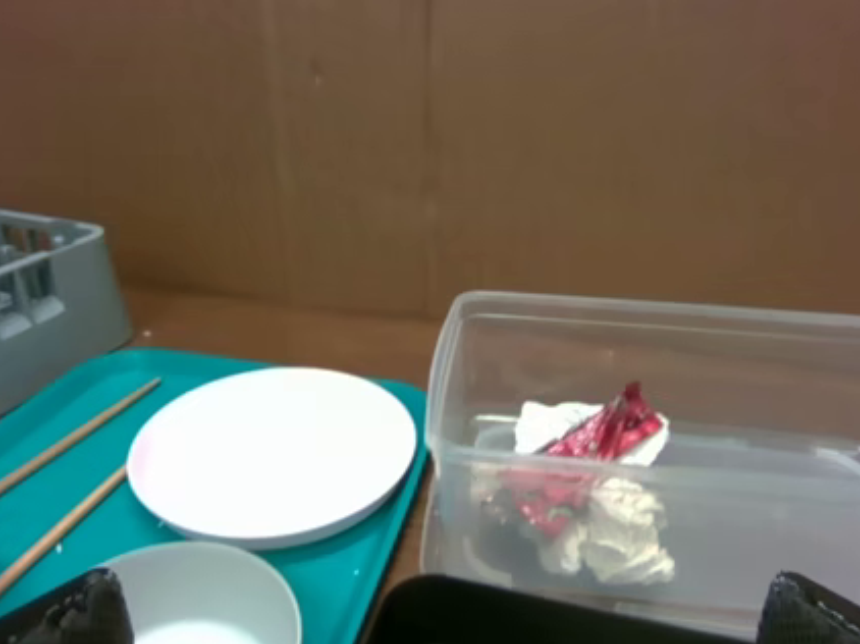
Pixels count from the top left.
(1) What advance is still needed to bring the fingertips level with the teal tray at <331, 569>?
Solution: 8.5 inches
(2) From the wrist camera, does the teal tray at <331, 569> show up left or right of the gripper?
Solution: left
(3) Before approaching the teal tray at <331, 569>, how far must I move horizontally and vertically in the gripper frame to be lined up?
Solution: left 2.5 inches; down 7.3 inches
